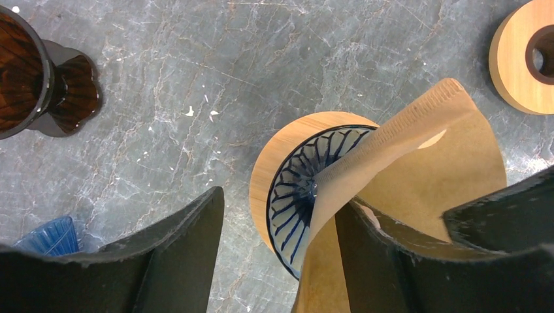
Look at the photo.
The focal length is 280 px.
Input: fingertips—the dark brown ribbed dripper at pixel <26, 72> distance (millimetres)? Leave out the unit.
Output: 292
